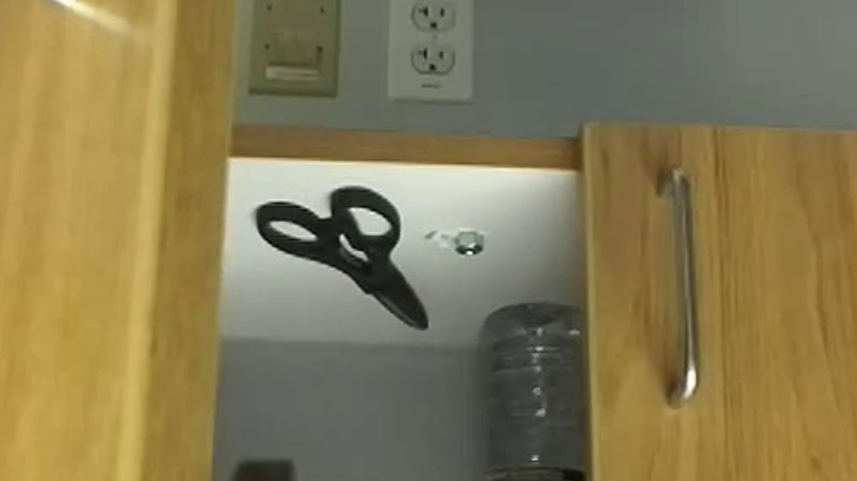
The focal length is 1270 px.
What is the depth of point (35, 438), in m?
0.234
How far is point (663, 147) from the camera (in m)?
0.599
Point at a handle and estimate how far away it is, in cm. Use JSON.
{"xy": [676, 185], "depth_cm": 58.3}
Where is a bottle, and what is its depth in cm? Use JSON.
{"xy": [528, 333], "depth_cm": 79.1}
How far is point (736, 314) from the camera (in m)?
0.573
